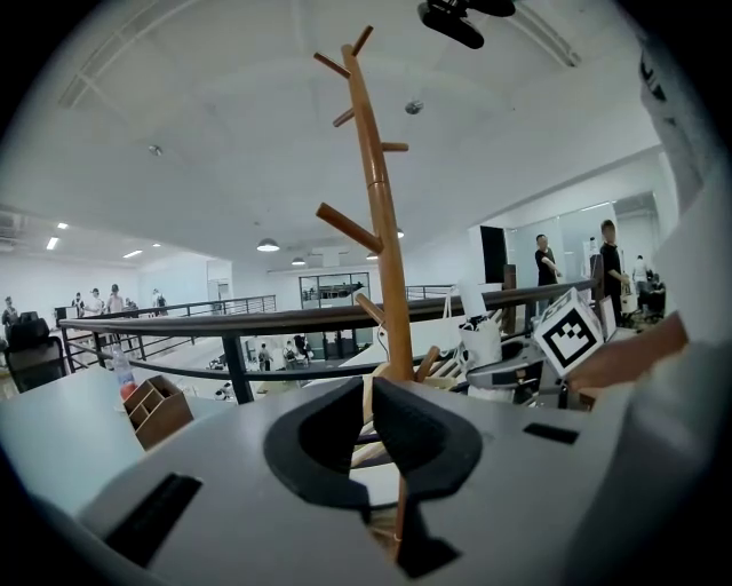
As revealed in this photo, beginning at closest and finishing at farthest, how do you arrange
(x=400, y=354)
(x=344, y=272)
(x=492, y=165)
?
1. (x=400, y=354)
2. (x=492, y=165)
3. (x=344, y=272)

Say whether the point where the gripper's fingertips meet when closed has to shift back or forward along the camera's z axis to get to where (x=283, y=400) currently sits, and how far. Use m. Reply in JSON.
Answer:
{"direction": "back", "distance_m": 0.045}

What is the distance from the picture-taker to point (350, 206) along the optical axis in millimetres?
4251

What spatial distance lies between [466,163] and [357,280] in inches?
216.69

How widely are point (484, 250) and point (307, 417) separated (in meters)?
4.471

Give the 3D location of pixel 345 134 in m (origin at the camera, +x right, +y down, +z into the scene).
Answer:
(-0.315, -2.586, 2.222)

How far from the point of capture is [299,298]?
6.661 m

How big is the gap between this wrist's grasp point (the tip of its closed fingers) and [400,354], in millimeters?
122

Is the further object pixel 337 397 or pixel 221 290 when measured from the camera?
pixel 221 290

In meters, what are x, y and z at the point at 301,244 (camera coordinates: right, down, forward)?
(-2.298, -1.750, 5.878)

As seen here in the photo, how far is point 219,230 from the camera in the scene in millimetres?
3578

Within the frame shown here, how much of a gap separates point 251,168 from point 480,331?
3986 mm

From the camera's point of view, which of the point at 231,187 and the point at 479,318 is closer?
the point at 479,318

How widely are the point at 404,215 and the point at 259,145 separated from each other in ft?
12.729

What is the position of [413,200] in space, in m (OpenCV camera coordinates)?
(1.234, -2.370, 4.048)

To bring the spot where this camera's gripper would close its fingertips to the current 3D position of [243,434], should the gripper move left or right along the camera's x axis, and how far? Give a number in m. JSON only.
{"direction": "left", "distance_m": 0.049}

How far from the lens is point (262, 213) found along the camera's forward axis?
380.0 cm

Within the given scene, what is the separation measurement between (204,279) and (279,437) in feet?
19.599

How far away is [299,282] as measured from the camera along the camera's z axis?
6623mm

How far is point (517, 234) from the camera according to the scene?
347.9 centimetres

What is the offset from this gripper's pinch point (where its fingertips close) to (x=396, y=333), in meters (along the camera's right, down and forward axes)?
(0.033, 0.000, 0.112)

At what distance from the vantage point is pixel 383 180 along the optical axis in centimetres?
21.8

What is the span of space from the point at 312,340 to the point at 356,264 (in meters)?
3.600

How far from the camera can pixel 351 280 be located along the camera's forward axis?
7132mm

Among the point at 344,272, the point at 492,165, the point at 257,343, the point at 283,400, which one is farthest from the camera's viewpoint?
the point at 344,272

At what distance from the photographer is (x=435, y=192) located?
370.9 cm
